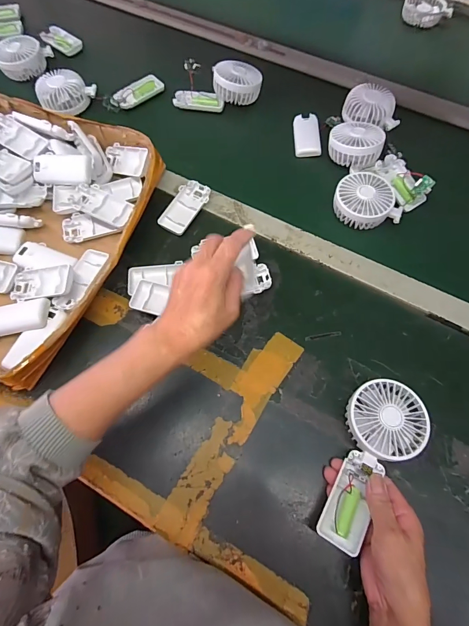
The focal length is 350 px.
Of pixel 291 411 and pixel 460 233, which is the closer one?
pixel 291 411

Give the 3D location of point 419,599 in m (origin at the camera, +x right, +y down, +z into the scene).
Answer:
(0.160, 0.247, 0.302)

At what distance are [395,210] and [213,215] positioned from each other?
0.28 metres

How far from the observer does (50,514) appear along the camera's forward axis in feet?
0.95

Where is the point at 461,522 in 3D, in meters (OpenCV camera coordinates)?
(0.252, 0.231, 0.383)

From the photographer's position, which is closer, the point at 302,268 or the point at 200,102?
the point at 302,268

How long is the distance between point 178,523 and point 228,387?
158 mm

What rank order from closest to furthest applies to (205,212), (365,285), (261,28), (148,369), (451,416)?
(148,369), (451,416), (365,285), (205,212), (261,28)

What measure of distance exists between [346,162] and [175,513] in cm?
56.4

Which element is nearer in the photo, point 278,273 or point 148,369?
point 148,369

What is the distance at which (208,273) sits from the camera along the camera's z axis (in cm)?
32.6

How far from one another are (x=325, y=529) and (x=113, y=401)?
252 mm

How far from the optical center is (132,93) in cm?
65.1

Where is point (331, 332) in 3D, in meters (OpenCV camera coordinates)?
(0.135, 0.027, 0.477)

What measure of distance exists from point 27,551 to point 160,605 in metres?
0.10

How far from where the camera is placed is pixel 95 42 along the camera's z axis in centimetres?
74.2

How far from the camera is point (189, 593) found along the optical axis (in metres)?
0.27

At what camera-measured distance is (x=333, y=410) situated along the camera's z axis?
1.411 ft

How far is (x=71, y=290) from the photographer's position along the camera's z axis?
1.588 feet

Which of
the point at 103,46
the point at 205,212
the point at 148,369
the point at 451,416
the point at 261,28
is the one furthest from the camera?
the point at 261,28

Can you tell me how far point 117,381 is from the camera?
1.039 feet

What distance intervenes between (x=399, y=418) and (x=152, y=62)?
76.6 centimetres

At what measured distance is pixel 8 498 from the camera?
0.879 ft
